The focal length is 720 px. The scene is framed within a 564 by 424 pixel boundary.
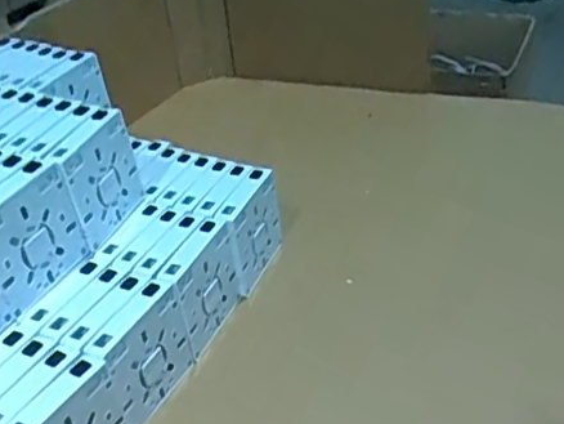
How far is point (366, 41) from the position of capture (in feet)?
3.261

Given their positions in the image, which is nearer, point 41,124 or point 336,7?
point 41,124

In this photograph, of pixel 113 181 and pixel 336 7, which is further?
pixel 336 7

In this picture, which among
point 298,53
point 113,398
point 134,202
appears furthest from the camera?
point 298,53

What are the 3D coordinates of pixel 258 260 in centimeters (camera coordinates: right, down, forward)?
(-2.2, 4.6, 67.0)

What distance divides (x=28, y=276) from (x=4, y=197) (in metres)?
0.064

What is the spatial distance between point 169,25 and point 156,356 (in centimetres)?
58.5

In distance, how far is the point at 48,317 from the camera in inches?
20.63

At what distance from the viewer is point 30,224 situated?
1.715ft

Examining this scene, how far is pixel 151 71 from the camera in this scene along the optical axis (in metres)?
1.047

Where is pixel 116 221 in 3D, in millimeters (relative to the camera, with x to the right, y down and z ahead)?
(-141, 8, 608)

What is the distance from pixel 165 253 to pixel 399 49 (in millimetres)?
518

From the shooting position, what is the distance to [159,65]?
3.392 ft

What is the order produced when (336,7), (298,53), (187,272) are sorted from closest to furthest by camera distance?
(187,272) → (336,7) → (298,53)

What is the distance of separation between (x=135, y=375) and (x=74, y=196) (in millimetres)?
148

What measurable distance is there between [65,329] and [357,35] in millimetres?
639

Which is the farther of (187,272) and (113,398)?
(187,272)

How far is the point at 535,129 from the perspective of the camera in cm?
84.4

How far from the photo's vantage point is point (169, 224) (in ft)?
2.004

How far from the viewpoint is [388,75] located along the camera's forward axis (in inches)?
39.59

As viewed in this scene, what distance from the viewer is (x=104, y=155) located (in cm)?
58.6

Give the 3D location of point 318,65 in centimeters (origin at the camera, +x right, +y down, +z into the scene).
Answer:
(5.5, -22.0, 109.2)

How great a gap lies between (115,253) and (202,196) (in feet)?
0.322
